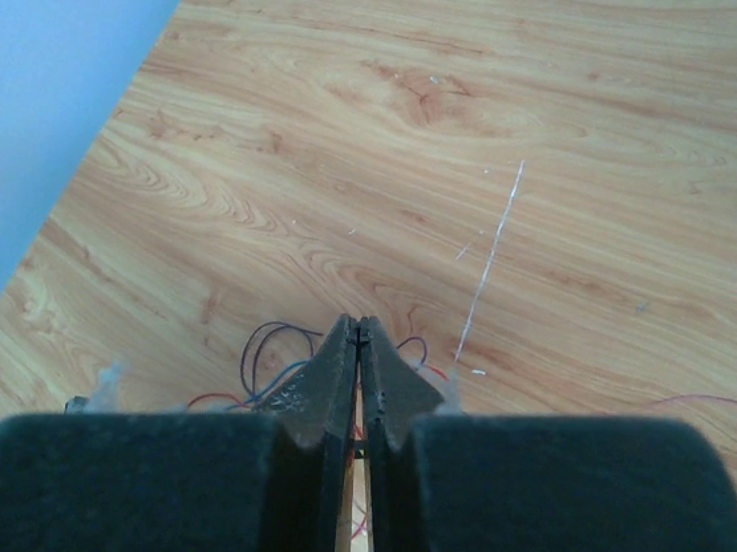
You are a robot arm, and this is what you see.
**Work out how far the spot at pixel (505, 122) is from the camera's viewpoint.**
43.1 centimeters

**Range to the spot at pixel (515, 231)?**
40.0 centimeters

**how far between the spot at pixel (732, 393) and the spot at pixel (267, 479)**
36.9 centimeters

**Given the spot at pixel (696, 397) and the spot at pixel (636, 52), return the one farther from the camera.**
the spot at pixel (636, 52)

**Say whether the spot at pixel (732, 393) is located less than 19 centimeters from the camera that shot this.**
nope

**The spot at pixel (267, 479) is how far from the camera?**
3.1 centimeters

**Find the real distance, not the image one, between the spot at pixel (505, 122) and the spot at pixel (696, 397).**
24.8 centimeters

